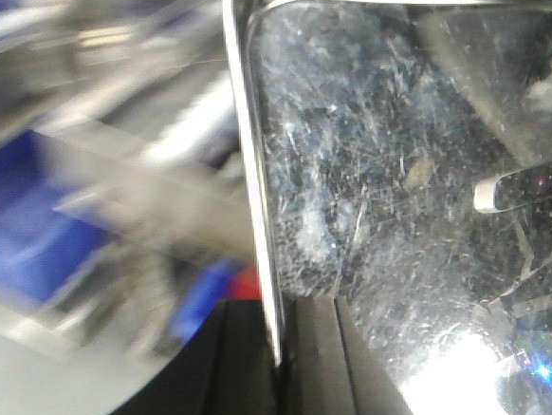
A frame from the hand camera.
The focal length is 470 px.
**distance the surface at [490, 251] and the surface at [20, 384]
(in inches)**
49.5 in

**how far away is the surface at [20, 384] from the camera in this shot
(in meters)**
1.138 m

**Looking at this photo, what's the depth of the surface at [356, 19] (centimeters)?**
17.3 cm

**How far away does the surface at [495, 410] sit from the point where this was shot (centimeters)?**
16.4 cm

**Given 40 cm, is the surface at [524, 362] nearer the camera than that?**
yes

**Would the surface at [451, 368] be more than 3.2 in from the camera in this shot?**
yes

